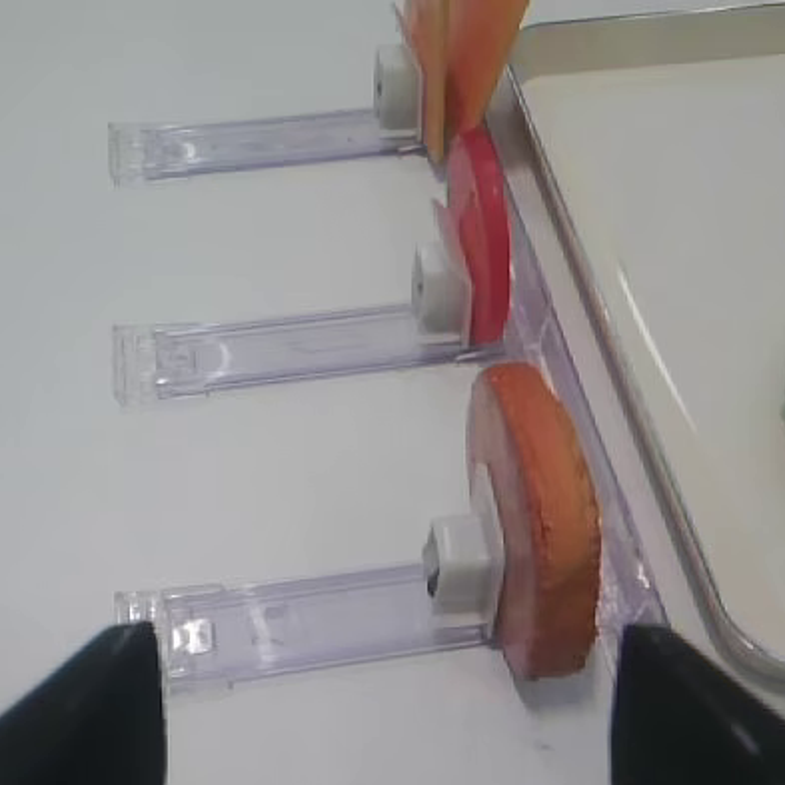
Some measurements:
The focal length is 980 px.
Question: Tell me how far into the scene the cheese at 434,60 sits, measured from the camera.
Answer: About 43.6 cm.

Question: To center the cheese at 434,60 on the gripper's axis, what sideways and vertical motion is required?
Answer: Right: 2.6 cm, up: 6.6 cm.

